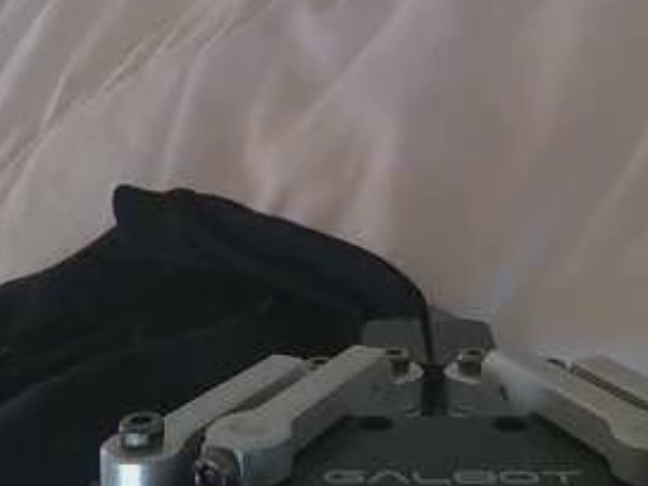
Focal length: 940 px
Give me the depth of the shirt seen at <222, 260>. 27.1 cm
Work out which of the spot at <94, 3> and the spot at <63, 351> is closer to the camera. the spot at <63, 351>
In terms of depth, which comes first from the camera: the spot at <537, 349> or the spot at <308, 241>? the spot at <537, 349>
